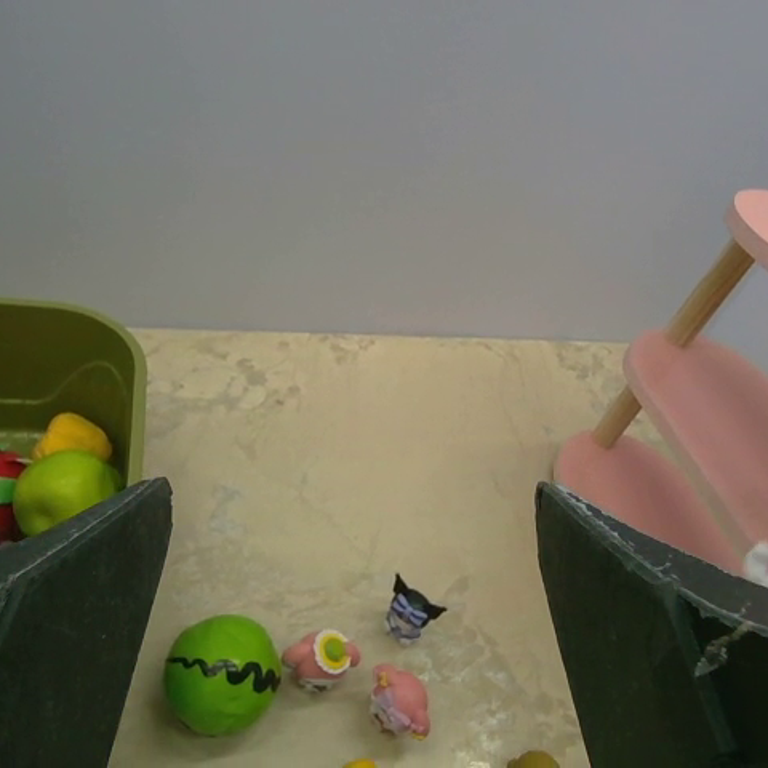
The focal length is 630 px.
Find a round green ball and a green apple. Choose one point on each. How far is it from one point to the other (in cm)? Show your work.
Round green ball: pixel (223, 664), depth ≈ 42.0 cm
Green apple: pixel (63, 484), depth ≈ 43.4 cm
Gap across the image ≈ 16.7 cm
Depth gap = 43.4 - 42.0 = 1.4 cm
Distance = √(gap across the image² + depth gap²) = √(16.7² + 1.4²) = 16.8 cm
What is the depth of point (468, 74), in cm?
63.0
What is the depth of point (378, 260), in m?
0.77
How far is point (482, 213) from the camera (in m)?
0.76
